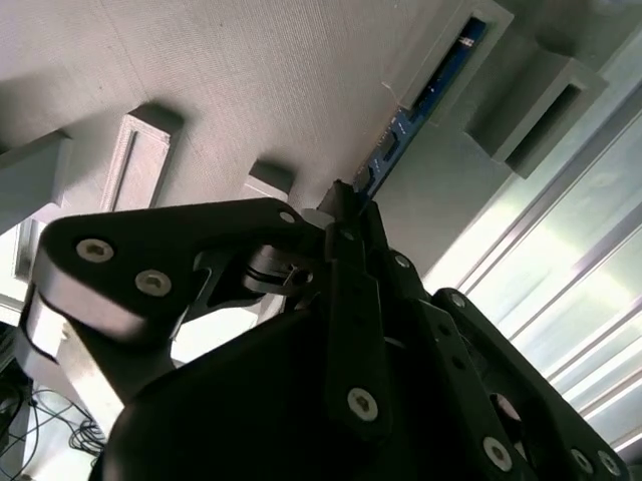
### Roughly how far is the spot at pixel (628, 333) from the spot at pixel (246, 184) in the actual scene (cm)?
20.4 centimetres

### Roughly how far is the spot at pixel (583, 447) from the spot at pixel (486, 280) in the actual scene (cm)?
11.3 centimetres

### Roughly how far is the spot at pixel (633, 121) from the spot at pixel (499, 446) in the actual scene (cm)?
14.2 centimetres

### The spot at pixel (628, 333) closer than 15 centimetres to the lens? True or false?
false

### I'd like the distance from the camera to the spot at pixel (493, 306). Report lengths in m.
0.196 metres

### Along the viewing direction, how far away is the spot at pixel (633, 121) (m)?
0.146 metres

